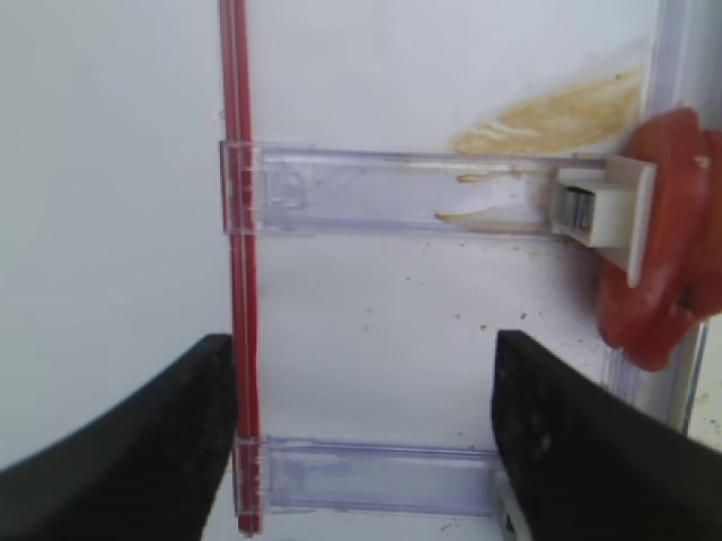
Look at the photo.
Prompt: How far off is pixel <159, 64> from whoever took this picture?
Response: 21.8 centimeters.

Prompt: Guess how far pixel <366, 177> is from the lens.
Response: 22.7 centimeters.

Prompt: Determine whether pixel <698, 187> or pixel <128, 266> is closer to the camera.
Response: Pixel <698, 187>.

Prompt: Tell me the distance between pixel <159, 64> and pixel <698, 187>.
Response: 19.6 centimeters.

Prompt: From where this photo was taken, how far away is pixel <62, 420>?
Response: 26.3 centimeters.

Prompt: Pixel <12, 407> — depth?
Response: 26.2 centimeters.

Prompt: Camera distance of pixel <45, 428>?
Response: 26.4 centimeters.

